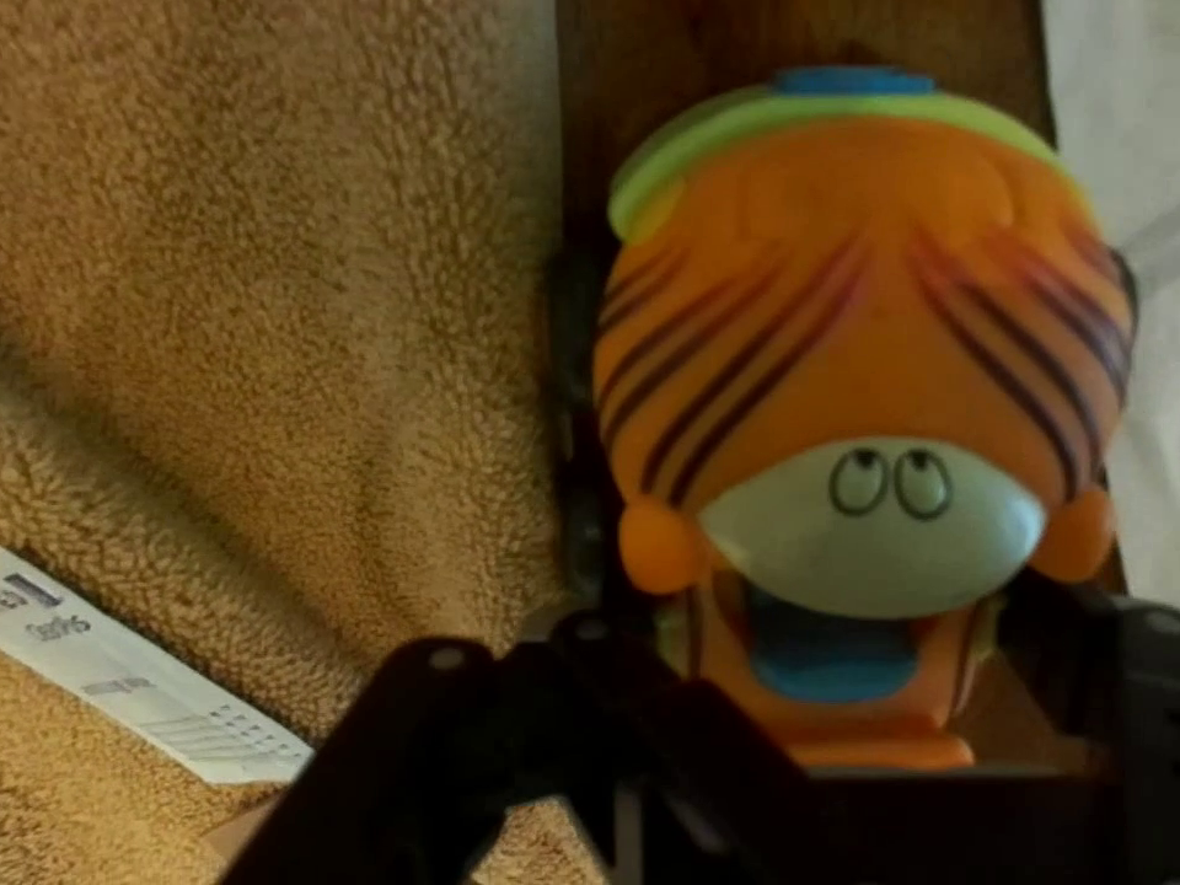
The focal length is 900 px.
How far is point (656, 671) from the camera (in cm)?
11.1
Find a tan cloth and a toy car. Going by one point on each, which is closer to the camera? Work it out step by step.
Tan cloth: pixel (212, 194), depth ≈ 15.0 cm
Toy car: pixel (840, 346), depth ≈ 11.6 cm
Depths: 11.6 < 15.0
Answer: toy car
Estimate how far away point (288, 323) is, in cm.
16.2
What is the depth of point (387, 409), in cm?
17.1
